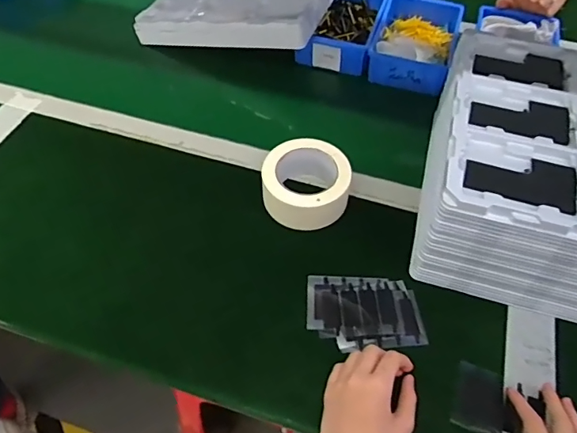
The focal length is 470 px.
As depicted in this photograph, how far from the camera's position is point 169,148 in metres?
0.681

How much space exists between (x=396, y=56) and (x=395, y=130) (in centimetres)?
11.6

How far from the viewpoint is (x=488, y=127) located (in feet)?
1.653

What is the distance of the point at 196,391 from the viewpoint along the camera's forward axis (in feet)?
1.587

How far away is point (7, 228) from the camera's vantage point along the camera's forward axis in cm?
55.6

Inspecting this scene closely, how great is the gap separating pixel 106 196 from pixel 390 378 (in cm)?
40.8

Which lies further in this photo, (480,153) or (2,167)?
(2,167)

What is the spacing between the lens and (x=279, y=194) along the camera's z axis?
0.567 meters

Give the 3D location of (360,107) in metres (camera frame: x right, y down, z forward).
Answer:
(0.124, -0.188, 0.795)

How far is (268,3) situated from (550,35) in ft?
1.472

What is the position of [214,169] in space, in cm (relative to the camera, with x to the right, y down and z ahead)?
(-10.1, -6.6, 64.9)

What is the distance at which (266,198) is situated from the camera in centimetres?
61.6

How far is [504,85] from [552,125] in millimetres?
79

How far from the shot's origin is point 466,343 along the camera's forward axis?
0.513 m

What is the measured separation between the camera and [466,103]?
52.8 cm

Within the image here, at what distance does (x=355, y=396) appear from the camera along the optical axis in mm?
435

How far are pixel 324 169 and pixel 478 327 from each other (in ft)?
0.873

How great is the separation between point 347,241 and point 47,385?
0.897 metres

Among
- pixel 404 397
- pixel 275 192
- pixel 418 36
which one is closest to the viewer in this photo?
pixel 404 397

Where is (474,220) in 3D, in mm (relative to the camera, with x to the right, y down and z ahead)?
(180, 3, 451)

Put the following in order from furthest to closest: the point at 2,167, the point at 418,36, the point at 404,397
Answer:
the point at 418,36 → the point at 2,167 → the point at 404,397

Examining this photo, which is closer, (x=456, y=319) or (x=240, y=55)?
(x=456, y=319)

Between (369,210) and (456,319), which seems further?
(369,210)
